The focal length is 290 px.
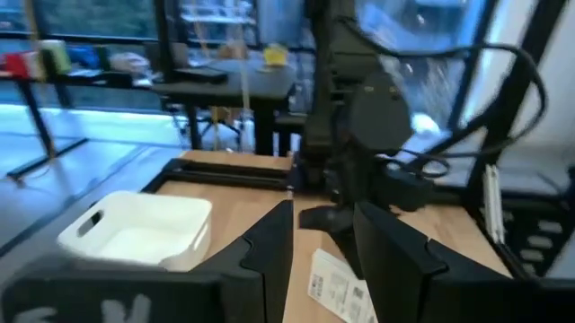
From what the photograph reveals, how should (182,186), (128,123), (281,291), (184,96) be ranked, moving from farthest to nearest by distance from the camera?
(128,123) → (184,96) → (182,186) → (281,291)

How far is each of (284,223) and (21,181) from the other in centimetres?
283.0

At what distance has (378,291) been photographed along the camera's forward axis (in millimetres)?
81

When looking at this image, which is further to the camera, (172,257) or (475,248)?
(475,248)

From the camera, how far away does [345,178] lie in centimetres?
35.6

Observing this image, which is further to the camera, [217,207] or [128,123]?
[128,123]

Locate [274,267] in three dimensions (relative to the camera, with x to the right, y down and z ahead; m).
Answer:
(-0.004, 0.024, 0.067)

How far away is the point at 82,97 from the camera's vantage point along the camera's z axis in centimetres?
324.3

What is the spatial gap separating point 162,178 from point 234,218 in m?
0.233

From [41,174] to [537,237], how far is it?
9.617 feet

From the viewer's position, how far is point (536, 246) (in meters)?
0.702

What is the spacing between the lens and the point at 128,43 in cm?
300.5

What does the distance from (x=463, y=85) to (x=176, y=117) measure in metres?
3.181

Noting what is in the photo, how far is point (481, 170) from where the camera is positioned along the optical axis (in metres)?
0.628

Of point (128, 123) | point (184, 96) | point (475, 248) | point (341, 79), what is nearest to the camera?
point (341, 79)

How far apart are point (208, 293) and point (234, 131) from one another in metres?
2.812

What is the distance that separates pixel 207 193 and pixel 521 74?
0.666 m

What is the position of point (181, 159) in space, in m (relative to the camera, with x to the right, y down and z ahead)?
(-0.290, -0.014, 0.772)

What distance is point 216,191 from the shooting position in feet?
2.236

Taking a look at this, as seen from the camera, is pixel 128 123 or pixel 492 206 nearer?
pixel 492 206

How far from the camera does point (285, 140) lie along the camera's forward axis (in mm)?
1014

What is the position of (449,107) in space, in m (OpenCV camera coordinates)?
(1.843, -0.663, 3.338)

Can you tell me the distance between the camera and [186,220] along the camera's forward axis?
53.1 centimetres
